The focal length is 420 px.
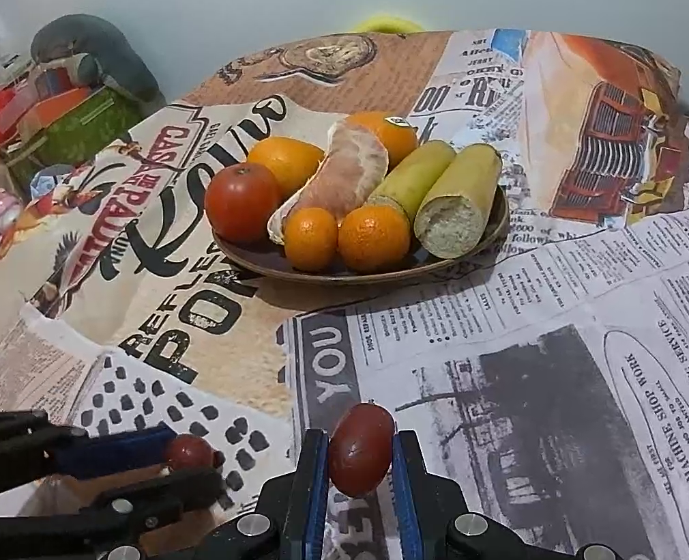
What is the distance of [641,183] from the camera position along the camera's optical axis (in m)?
0.260

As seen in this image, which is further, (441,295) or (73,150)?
(73,150)

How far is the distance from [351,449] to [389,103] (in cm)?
40.9

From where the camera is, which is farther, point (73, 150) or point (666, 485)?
point (73, 150)

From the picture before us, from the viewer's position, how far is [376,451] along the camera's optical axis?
10.4 cm

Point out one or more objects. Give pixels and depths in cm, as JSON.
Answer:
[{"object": "counter", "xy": [675, 369], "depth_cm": 15.3}, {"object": "date", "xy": [188, 451], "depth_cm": 16.0}]

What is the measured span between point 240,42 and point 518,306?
1.416 metres

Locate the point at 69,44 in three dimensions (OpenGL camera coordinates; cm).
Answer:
(-99.9, 91.4, -113.5)

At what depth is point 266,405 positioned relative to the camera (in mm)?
188

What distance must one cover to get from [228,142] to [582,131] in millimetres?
331

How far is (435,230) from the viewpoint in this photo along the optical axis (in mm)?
204

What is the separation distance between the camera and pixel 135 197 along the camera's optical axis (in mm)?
380

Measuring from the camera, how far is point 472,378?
17.9 cm

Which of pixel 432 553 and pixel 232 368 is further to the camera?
pixel 232 368

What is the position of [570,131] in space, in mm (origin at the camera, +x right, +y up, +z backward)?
(194, 137, -316)

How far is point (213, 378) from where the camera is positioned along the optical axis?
8.20 inches

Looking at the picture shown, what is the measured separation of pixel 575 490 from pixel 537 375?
0.056m

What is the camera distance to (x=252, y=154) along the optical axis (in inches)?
11.19
